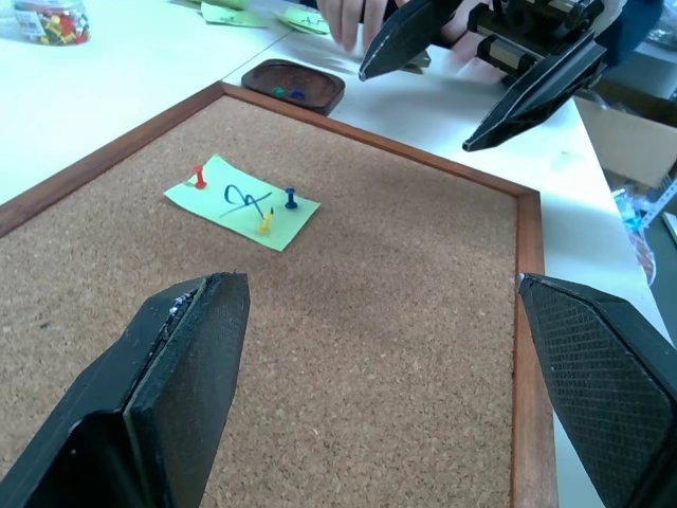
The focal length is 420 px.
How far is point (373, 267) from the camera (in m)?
0.240
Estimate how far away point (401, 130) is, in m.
0.391
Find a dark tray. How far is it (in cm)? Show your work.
Location: (317, 105)
Opposite edges: (252, 70), (340, 99)
Size in pixels = √((340 - 252)² + (99 - 70)²) = 93 px
Real size ≈ 9.1 cm
Distance = focal length · real size / size in pixels = 420 · 9.1 / 93 = 41.1 cm
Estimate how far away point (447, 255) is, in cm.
26.0
